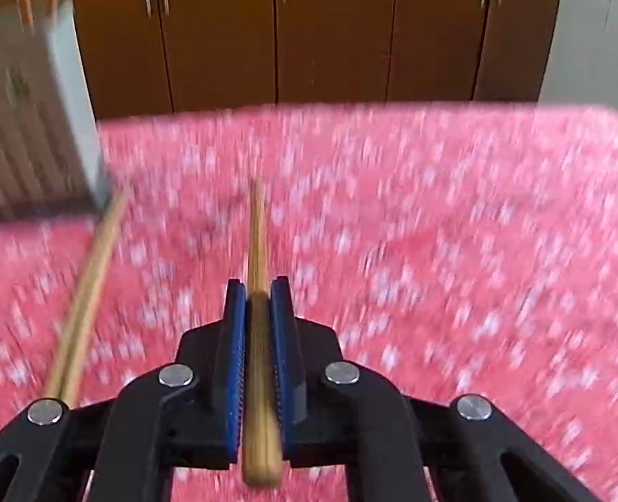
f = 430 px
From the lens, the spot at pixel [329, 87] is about 147.6 cm away.
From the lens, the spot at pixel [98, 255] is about 25.3 cm away.
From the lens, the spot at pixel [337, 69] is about 142.5 cm away.
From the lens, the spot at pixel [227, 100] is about 144.0 cm away.
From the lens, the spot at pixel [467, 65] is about 147.7 cm away.
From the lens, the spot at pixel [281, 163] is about 33.4 cm away.
